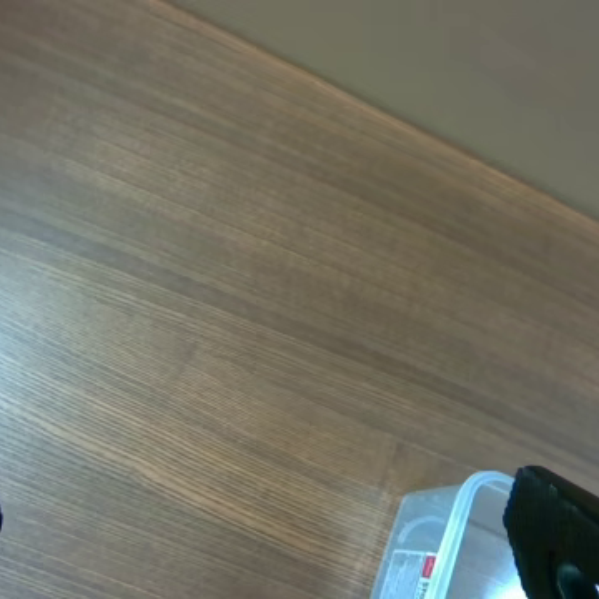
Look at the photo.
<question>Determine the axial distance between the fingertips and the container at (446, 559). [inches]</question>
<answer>4.7</answer>
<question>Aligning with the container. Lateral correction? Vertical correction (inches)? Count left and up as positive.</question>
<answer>-3.9, -6.7</answer>
